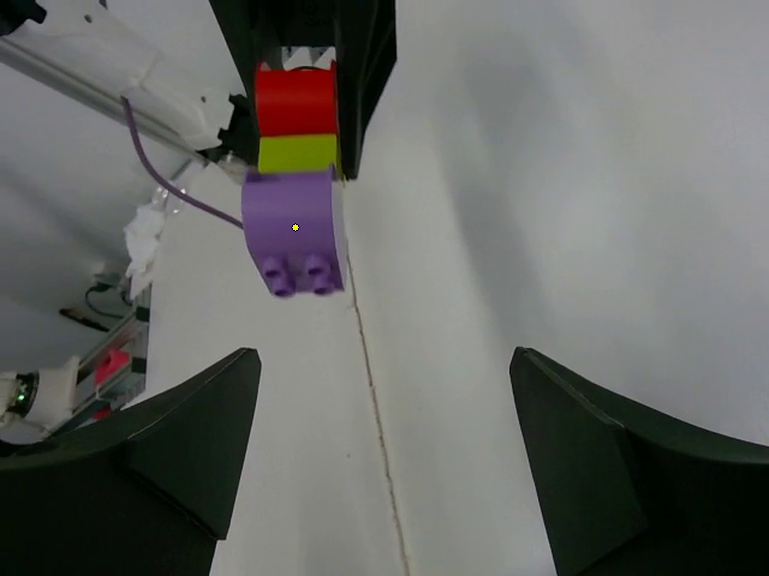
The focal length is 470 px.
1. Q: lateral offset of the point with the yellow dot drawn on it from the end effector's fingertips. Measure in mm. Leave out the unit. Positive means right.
-31
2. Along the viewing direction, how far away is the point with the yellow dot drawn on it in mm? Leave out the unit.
167
